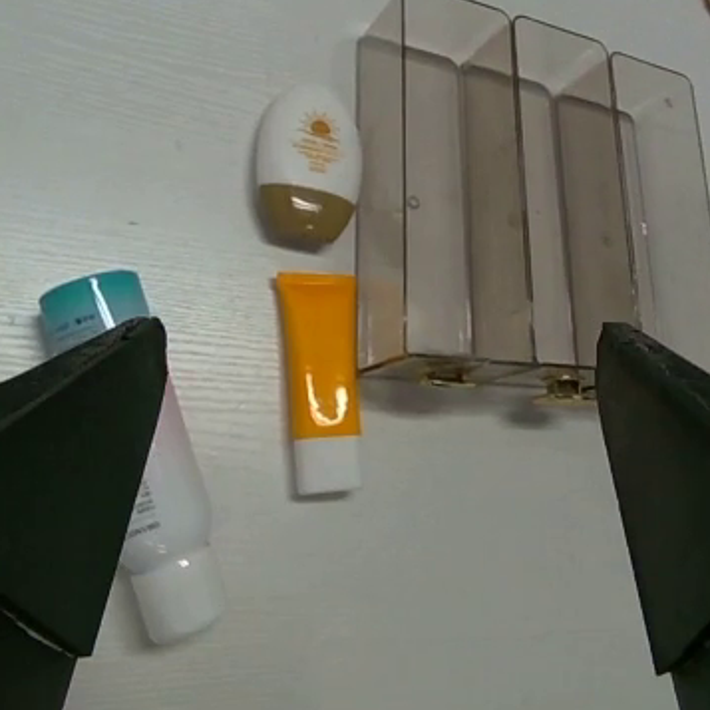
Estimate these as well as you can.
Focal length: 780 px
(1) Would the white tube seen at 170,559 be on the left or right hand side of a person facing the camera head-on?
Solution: right
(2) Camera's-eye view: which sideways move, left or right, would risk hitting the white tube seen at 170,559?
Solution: left
